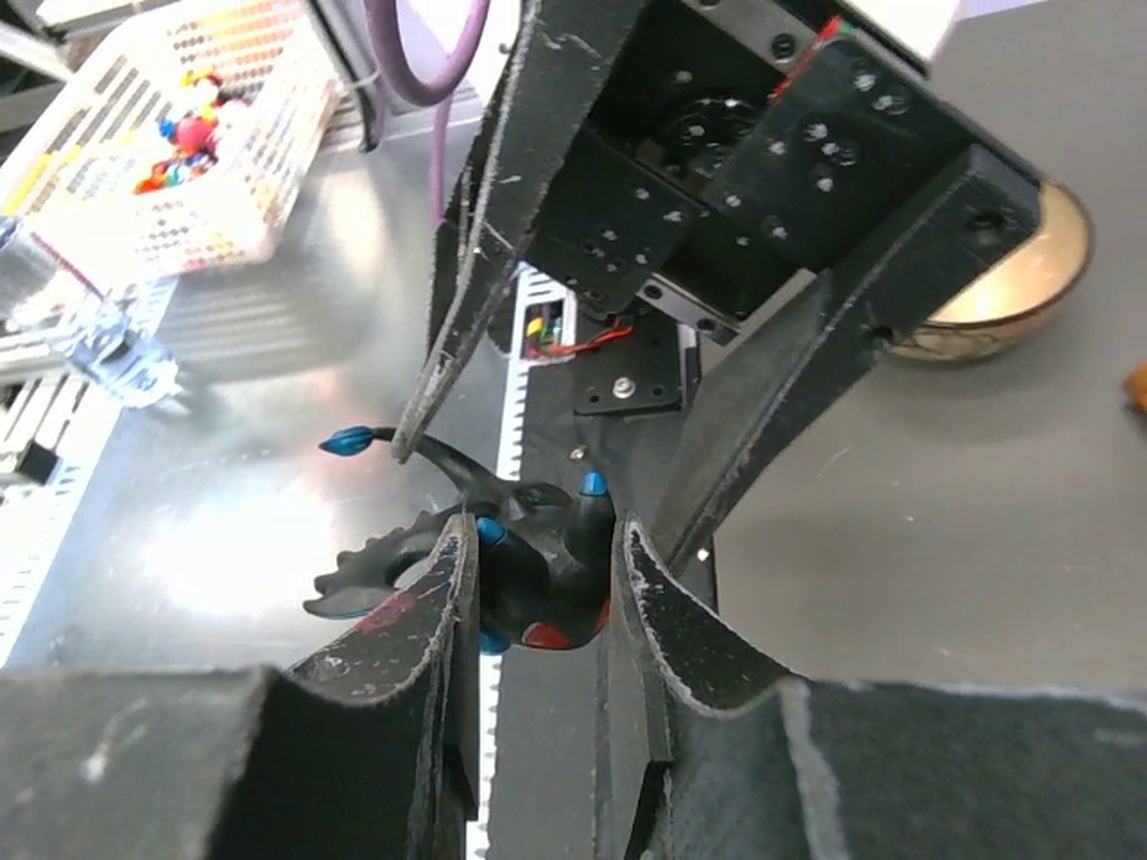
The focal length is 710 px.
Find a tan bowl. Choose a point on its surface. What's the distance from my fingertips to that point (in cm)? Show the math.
Where the fingertips would meet: at (555, 531), depth ≈ 14.9 cm
Tan bowl: at (957, 339), depth ≈ 35.3 cm
Forward = object depth - fingertip depth = 35.3 - 14.9 = 20.4 cm
Right of the fingertips ≈ 19.9 cm
Down from the fingertips ≈ -6.9 cm
Distance = sqrt(forward^2 + right^2 + down^2) = sqrt(20.4^2 + 19.9^2 + (-6.9)^2) = 29.3 cm
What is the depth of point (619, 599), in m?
0.102
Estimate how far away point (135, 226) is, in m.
0.581
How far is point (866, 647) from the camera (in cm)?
34.0
